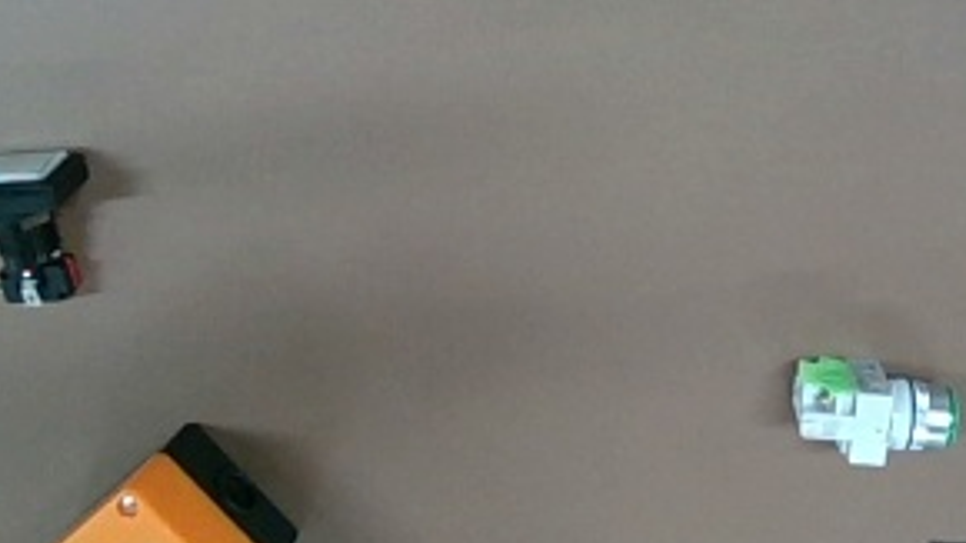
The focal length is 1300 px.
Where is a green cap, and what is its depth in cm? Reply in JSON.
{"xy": [874, 414], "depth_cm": 50.1}
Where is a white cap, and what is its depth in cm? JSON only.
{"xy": [11, 201], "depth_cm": 50.6}
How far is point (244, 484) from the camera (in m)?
0.56
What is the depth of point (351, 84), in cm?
52.5
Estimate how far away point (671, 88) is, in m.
0.52
